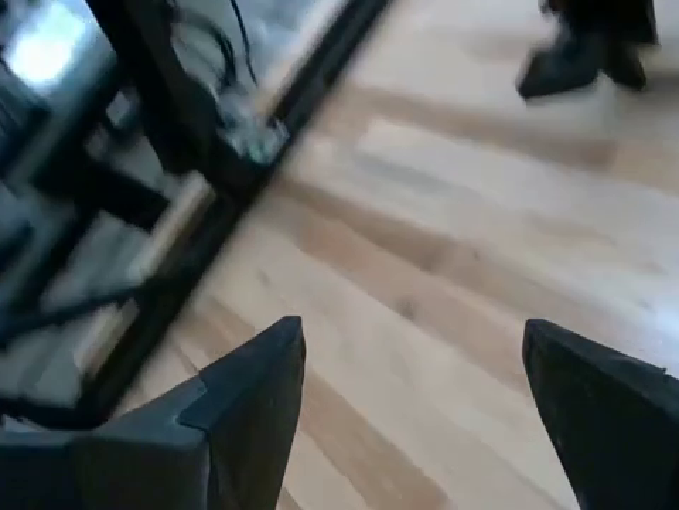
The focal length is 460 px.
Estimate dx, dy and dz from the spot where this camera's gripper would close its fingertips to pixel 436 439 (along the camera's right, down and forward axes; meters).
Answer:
(0.054, 0.120, 0.232)

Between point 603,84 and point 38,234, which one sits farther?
point 38,234

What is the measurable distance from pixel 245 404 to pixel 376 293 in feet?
1.197

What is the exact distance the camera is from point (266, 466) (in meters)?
0.082

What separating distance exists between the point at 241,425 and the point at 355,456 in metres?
0.336

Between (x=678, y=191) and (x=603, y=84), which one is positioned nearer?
(x=678, y=191)

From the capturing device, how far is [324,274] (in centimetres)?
48.6

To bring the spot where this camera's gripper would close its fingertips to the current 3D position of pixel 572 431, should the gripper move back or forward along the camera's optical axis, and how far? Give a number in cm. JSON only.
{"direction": "back", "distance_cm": 2.5}

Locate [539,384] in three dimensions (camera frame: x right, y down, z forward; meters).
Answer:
(0.043, 0.028, 0.095)

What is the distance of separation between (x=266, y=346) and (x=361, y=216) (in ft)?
1.328

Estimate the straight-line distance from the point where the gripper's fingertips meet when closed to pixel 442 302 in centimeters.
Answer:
28.7

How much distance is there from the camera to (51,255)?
2.755 ft

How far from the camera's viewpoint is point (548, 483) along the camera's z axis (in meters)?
0.282

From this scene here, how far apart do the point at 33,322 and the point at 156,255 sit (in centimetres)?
22.4

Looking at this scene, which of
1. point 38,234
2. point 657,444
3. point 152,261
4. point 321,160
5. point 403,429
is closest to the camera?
point 657,444

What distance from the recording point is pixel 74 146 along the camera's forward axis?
778 mm

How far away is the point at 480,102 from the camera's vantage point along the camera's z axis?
0.452 m

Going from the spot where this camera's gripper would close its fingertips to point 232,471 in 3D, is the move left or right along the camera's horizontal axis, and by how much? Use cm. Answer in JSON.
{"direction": "left", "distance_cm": 3.5}

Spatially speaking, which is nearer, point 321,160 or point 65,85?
point 321,160

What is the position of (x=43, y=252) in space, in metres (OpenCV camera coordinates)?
(-0.514, -0.004, 0.838)

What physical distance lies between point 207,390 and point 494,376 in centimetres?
30.2

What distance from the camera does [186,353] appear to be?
57.4cm

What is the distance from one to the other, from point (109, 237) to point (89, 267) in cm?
6.4

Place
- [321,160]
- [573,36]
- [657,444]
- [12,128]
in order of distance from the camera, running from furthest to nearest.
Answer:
1. [12,128]
2. [321,160]
3. [573,36]
4. [657,444]

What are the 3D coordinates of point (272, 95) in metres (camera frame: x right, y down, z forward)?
(-0.098, -0.236, 0.691)

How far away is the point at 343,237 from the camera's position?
1.615ft

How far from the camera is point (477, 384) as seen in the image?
13.29 inches
